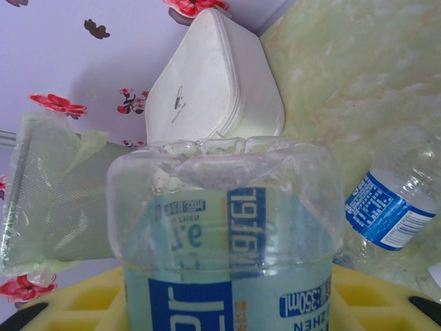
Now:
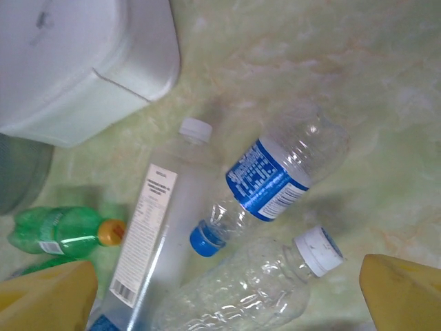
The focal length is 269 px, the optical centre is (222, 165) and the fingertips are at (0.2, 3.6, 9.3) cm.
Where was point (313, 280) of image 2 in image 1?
out of view
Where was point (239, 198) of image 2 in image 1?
[358, 228]
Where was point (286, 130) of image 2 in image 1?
[396, 161]
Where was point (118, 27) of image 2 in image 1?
[233, 98]
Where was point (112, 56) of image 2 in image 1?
[230, 120]
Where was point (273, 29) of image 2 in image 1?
[369, 64]
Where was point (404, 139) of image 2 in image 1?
out of view
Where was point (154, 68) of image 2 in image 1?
[263, 121]
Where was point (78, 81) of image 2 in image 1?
[206, 141]
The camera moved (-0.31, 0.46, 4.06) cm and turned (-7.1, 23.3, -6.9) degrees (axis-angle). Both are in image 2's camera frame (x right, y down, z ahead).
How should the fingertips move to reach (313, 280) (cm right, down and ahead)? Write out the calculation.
Match in image 1: out of view, so can't triangulate
Depth by eye ≈ 22.1 cm
Right of the camera = (x - centre x) × depth / focal length = (313 - 222) × 22.1 / 269 = 7.5 cm
Down from the camera = (y - centre y) × depth / focal length = (280 - 165) × 22.1 / 269 = 9.4 cm
From the fingertips = (right, down, depth) - fingertips = (7.5, 9.4, 22.1) - (0.2, 3.6, 9.3) = (7.3, 5.8, 12.8) cm
Would closing now pinch that exact spot? no
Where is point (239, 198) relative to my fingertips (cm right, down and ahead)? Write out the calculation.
Match in image 1: (358, 228)
Lens distortion: small
Without the rotation = (358, 228) rotated by (7.1, -23.3, 6.9) degrees = (232, 197)
Disparity in x = 232 - 239 = -7 px, too small to triangulate
Depth by eye ≈ 20.3 cm
Right of the camera = (x - centre x) × depth / focal length = (239 - 222) × 20.3 / 269 = 1.3 cm
Down from the camera = (y - centre y) × depth / focal length = (198 - 165) × 20.3 / 269 = 2.5 cm
From the fingertips = (right, down, depth) - fingertips = (1.3, 2.5, 20.3) - (0.2, 3.6, 9.3) = (1.1, -1.1, 11.0) cm
Would closing now pinch that exact spot? no
